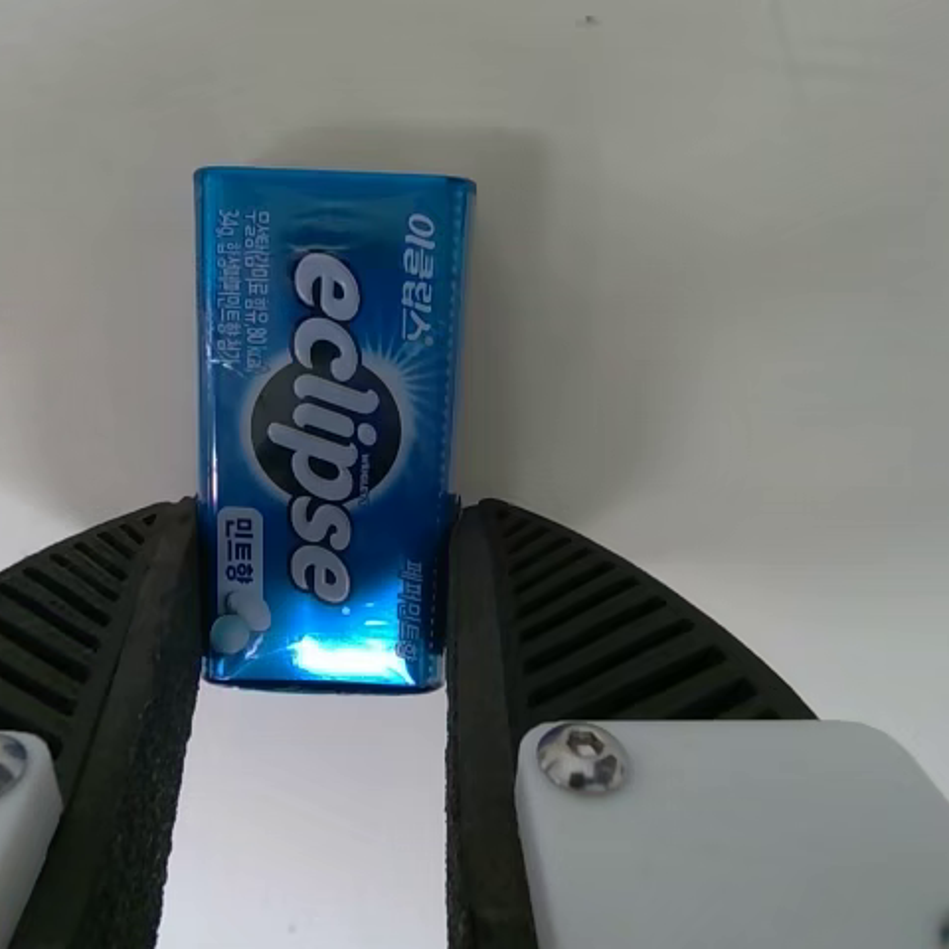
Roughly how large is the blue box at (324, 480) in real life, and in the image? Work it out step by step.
Physical size ≈ 7.5 cm
Edge pixels: (318, 687), (335, 173)
Size in the image = √((335 - 318)² + (687 - 173)²) = 514 px
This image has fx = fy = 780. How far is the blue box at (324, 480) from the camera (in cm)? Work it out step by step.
Depth = focal length × physical size / size in the image = 780 × 7.5 / 514 = 11.4 cm
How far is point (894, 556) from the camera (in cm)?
14.6
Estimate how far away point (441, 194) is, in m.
0.10
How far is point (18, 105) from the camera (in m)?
0.12
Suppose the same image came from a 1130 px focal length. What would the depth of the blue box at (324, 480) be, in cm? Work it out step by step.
Depth = focal length × physical size / size in the image = 1130 × 7.5 / 514 = 16.5 cm
